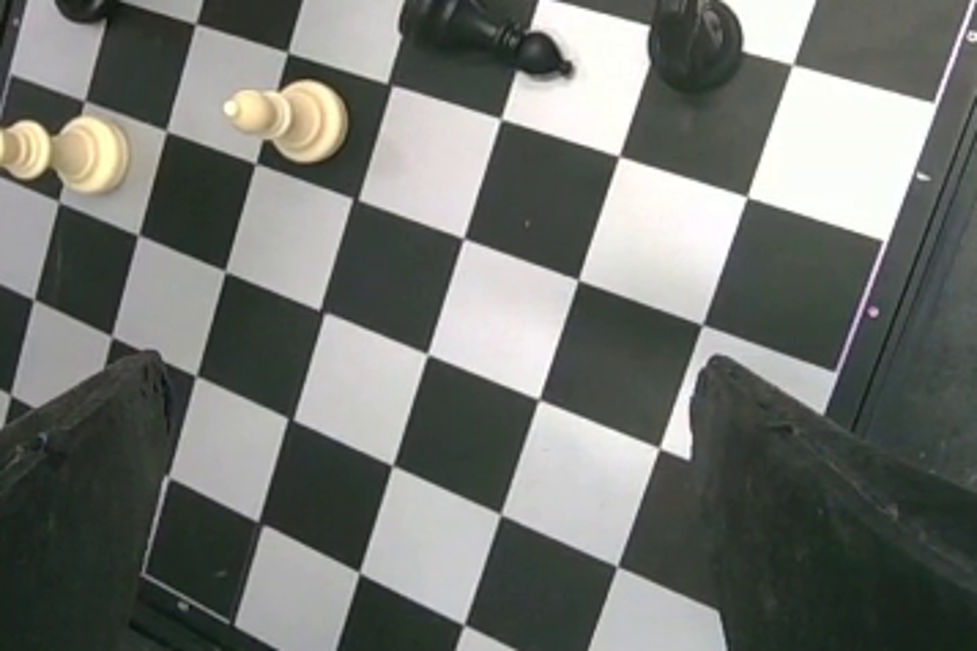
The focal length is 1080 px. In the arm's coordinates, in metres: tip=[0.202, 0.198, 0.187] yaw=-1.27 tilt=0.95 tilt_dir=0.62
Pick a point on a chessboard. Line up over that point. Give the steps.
Chessboard: at (436, 340)
Spot straight below the gripper: (653, 326)
Gap right in the picture ≈ -0.063 m
Gap up in the picture ≈ -0.005 m
Picture right, in the arm's axes = (cos(yaw), sin(yaw)) = (cos(-1.27), sin(-1.27)) = (0.296, -0.955)
Picture up, in the arm's axes = (-sin(yaw), cos(yaw)) = (0.955, 0.296)
Move = gap right * picture right + gap up * picture up = -0.063 * (0.296, -0.955) + (-0.005) * (0.955, 0.296) = (-0.023, 0.059) m
Target = tip + move = (0.202, 0.198) + (-0.023, 0.059) = (0.179, 0.257) m
Distance to move = sqrt((-0.023)^2 + 0.059^2) = 0.063 m
Lined up before the move (within 0.02 m)? 0.063 >= 0.02, so no
